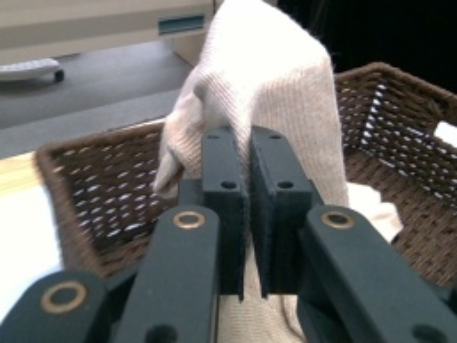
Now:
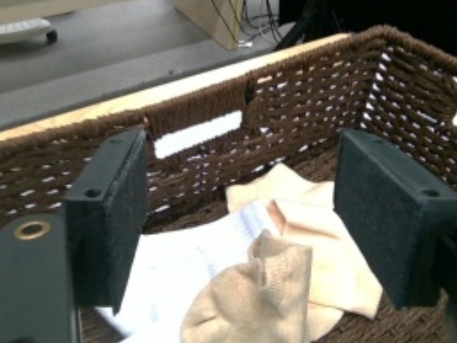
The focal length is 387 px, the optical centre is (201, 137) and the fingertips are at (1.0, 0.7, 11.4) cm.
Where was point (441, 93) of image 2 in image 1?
[425, 112]
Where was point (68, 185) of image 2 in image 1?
[150, 172]
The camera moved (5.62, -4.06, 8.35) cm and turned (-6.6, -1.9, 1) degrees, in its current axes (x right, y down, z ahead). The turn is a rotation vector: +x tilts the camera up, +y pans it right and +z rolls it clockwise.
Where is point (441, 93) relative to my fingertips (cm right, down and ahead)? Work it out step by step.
Match in image 1: (425, 112)
Lens distortion: small
With the camera's turn undone = (425, 112) rotated by (6.6, 1.9, -1) degrees = (445, 62)
Parallax in y = 62 - 93 = -31 px
Pixels from centre = 62 - 137 = -75 px
Depth = (focal length · move down - pixels from centre · move ahead) / parallax = (387 · (-4.06) - (-75) · 8.35) / (-31) = (-1571.22 - (-626.25)) / (-31) = -944.97 / (-31) = 30.5 cm
Right of the camera ≈ 19.1 cm
Down from the camera ≈ -3.5 cm
From the fingertips = (right, down, depth) - fingertips = (19.1, -3.5, 30.5) - (1.0, 0.7, 11.4) = (18.1, -4.2, 19.1) cm
Would closing now pinch that exact spot? no
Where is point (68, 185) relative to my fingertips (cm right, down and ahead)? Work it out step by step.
Match in image 1: (150, 172)
Lens distortion: small
With the camera's turn undone = (150, 172) rotated by (6.6, 1.9, -1) degrees = (163, 128)
Parallax in x = 163 - 68 = 95 px
Pixels from centre = 163 - 201 = -38 px
Depth = (focal length · move right - pixels from centre · move ahead) / parallax = (387 · 5.62 - (-38) · 8.35) / 95 = (2174.94 - (-317.3)) / 95 = 2492.24 / 95 = 26.2 cm
Right of the camera = (x - centre x) · depth / focal length = (68 - 201) · 26.2 / 387 = -9.0 cm
Down from the camera = (y - centre y) · depth / focal length = (185 - 137) · 26.2 / 387 = 3.2 cm
From the fingertips = (right, down, depth) - fingertips = (-9.0, 3.2, 26.2) - (1.0, 0.7, 11.4) = (-10.0, 2.5, 14.8) cm
Would closing now pinch that exact spot? no
